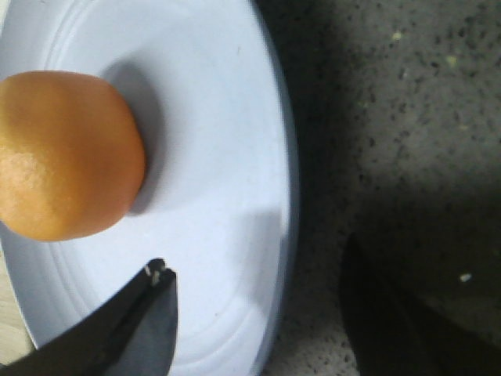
[request] I need to know whether the plate at x=226, y=156 is less than 100 mm from the hand's fingertips.
a) Yes b) No
[reply] a)
